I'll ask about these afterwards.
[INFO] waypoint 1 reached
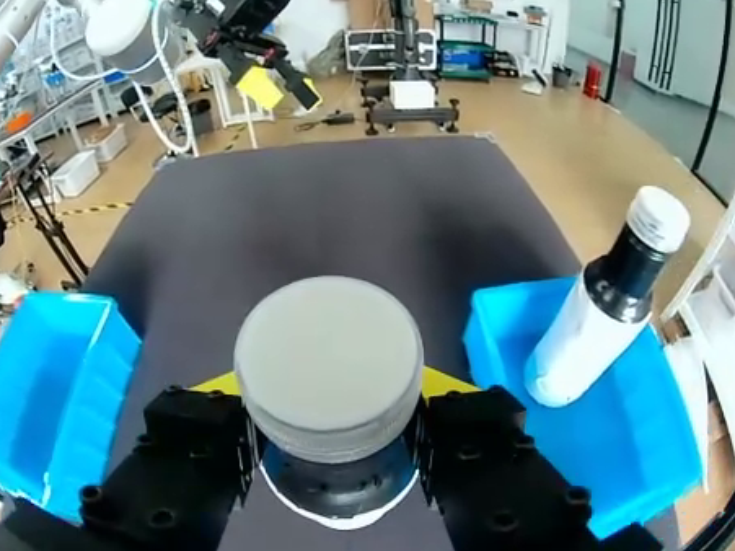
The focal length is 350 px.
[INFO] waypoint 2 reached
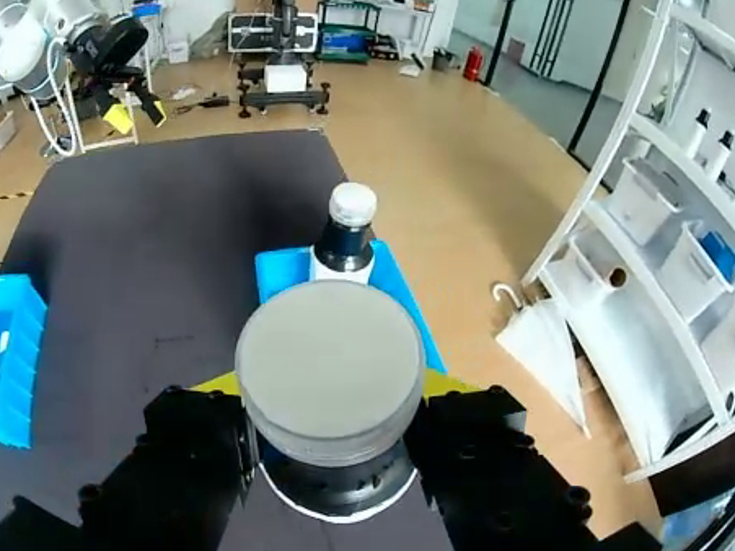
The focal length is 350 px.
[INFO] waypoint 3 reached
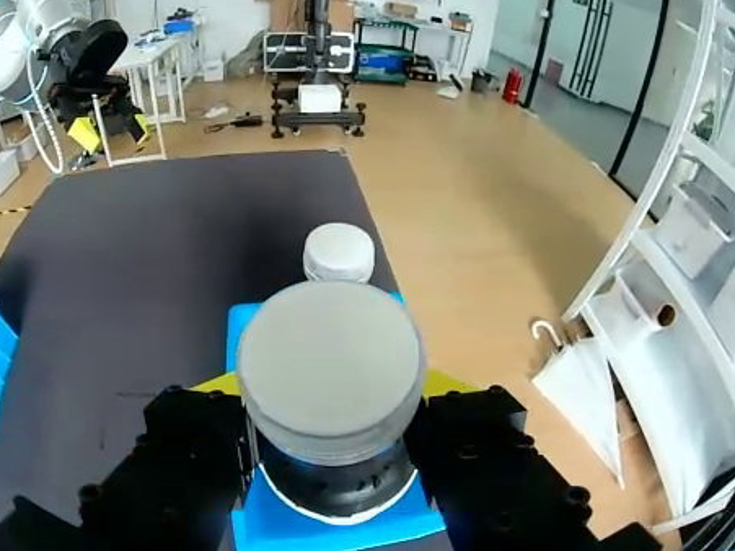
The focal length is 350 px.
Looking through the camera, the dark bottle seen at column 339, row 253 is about 18.7cm away.
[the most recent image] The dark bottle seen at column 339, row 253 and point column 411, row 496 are 22.6cm apart.
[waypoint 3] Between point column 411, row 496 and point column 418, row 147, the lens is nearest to point column 411, row 496.
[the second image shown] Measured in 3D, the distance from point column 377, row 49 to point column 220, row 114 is 237.7cm.
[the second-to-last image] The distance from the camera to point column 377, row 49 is 352.0cm.
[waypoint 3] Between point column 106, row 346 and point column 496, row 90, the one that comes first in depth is point column 106, row 346.
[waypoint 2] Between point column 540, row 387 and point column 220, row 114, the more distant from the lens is point column 220, row 114.
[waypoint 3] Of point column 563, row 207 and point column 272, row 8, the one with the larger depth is point column 272, row 8.
